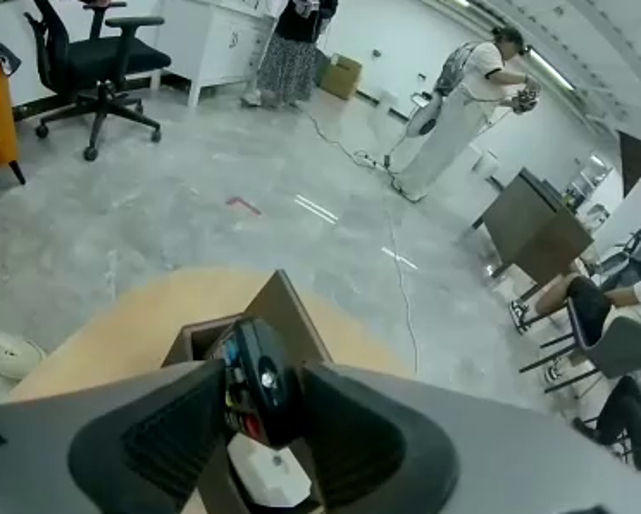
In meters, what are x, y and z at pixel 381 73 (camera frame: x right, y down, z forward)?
(1.500, -3.914, 4.961)

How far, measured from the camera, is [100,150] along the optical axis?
3.043 ft

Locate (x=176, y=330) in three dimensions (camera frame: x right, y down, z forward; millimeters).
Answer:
(-159, 87, 263)

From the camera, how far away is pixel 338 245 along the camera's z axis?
4.263ft

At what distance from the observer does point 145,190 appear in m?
0.930

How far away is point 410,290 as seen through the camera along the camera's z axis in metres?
1.351

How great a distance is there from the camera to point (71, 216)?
671mm

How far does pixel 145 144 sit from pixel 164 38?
1027 mm

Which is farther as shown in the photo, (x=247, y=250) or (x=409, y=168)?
(x=409, y=168)

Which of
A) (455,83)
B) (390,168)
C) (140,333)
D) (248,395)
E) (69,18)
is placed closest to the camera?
(248,395)

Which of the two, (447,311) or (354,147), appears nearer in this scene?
(447,311)

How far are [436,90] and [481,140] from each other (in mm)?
4345

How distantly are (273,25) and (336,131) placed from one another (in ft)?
4.106

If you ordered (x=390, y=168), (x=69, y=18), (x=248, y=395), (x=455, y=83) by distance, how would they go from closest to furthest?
(x=248, y=395)
(x=69, y=18)
(x=455, y=83)
(x=390, y=168)

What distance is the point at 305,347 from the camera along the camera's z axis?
6.18 inches

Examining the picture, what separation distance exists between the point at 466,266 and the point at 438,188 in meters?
1.299

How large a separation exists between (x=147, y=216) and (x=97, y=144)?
62.6 cm

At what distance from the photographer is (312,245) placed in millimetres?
1209

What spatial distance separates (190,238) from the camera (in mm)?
902

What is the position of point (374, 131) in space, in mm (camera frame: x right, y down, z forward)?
(783, -1659, 3334)

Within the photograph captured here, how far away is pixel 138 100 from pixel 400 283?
1.884 meters

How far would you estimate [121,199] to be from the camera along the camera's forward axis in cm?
83.7
